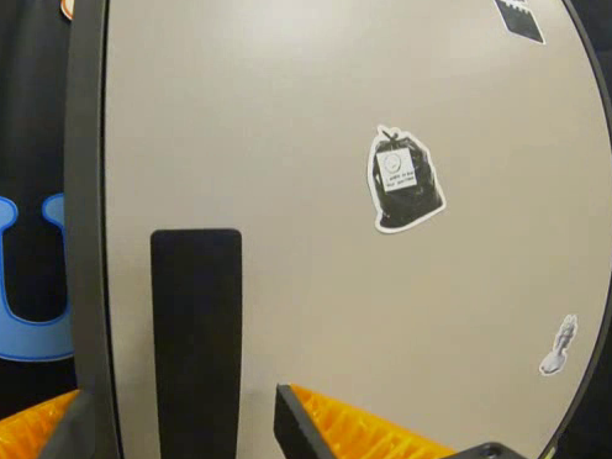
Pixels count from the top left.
Operator: Let me know the depth of pixel (99, 21). (in cm) No need to be exact. Don't use digits.
Robot: Fifteen centimetres.
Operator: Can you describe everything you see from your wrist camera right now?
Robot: I see a smooth beige-grey surface with a dark edge and a few stickers on it, including one that looks like a tied black bag with a white label. A black rectangular strip stands out on the left part of the surface, and orange gripper fingers show at the bottom. Beyond the left edge there is a dark background with a blue curved shape.
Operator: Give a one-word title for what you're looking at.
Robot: Stickers
Operator: Checking: how far is the point near (348, 70) from my camera right now (cm)? No need to be exact. Don't use digits.
Robot: Nineteen centimetres.
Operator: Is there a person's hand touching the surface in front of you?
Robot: No, there isn't.
Operator: From the camera's point of view, is pixel (384, 291) more than 10 centimetres away?
Robot: Yes.
